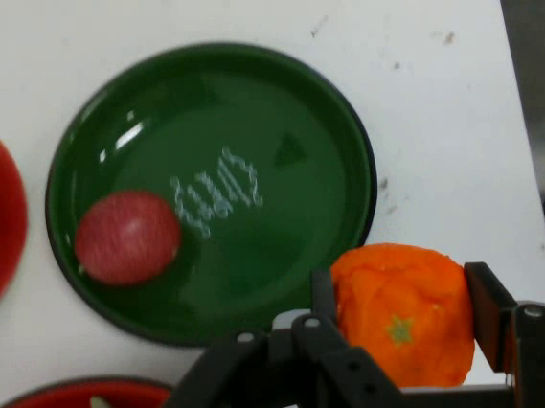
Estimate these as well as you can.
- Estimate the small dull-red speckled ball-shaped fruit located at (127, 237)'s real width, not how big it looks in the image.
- The small dull-red speckled ball-shaped fruit located at (127, 237) is approximately 63 mm in width.
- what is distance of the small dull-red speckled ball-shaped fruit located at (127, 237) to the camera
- The camera is separated from the small dull-red speckled ball-shaped fruit located at (127, 237) by 355 mm.
